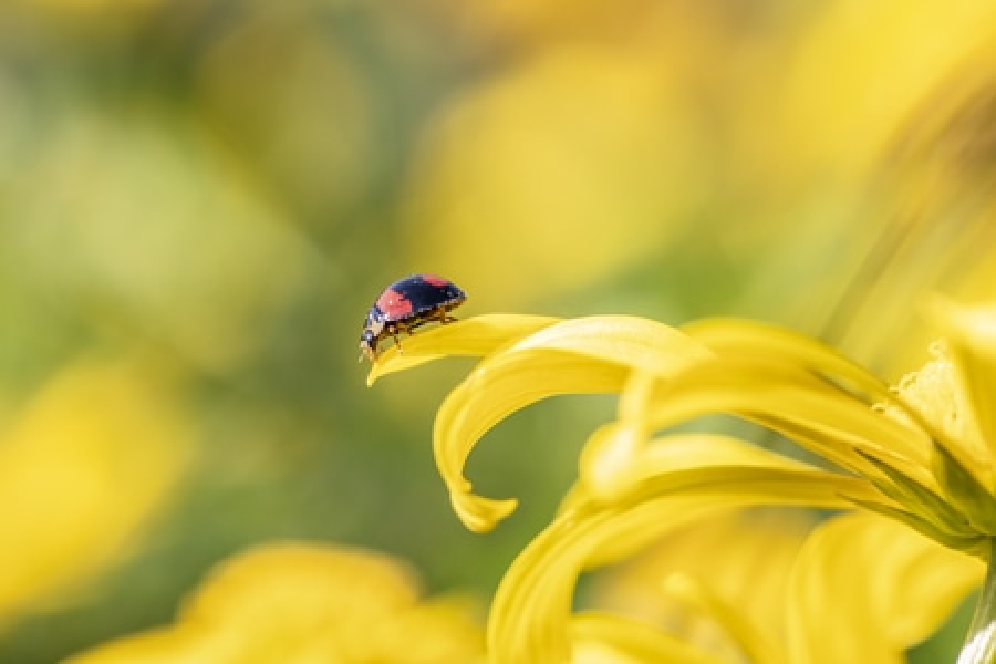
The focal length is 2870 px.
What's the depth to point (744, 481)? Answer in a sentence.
The z-distance from the camera to point (744, 481) is 15.4 centimetres.
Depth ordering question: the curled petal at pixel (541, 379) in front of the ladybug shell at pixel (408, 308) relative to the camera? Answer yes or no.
Yes
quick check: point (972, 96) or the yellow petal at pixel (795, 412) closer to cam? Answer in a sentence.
Between the yellow petal at pixel (795, 412) and point (972, 96), the nearer to the camera turns out to be the yellow petal at pixel (795, 412).
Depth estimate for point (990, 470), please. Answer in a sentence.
The distance from the camera to point (990, 470) is 14.7 centimetres.
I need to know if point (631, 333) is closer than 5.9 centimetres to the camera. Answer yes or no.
No
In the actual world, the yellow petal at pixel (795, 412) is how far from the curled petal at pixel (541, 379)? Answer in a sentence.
The actual distance between the yellow petal at pixel (795, 412) and the curled petal at pixel (541, 379) is close to 1.4 centimetres.
